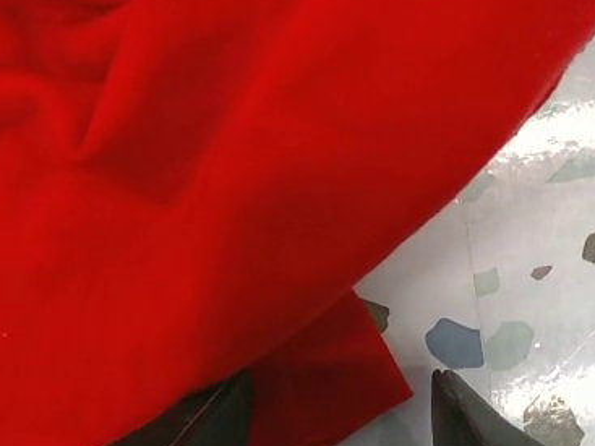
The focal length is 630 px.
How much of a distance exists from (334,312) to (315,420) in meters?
0.028

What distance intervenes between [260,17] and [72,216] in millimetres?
63

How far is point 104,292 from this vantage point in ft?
0.511

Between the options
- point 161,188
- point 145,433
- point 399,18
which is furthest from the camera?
point 161,188

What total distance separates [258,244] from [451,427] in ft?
0.188

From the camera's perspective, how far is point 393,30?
133mm

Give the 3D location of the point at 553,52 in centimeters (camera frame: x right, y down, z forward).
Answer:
(5.5, -3.7, 13.4)

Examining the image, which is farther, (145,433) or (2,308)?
(2,308)

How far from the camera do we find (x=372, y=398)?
153mm

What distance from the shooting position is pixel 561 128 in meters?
0.148

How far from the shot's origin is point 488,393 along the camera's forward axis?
152mm

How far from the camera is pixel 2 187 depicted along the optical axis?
0.160m

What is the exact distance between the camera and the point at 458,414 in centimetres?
10.7

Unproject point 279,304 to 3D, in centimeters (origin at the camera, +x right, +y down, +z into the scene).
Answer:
(-0.4, 1.8, 14.2)

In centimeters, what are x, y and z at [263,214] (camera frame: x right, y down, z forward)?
(-0.7, -0.2, 13.9)

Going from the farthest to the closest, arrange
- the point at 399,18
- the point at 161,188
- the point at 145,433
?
the point at 161,188
the point at 399,18
the point at 145,433

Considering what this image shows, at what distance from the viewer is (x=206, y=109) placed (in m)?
0.147

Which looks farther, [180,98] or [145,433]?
[180,98]

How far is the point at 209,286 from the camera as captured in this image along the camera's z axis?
5.65 inches

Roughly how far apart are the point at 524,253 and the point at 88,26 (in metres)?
0.115
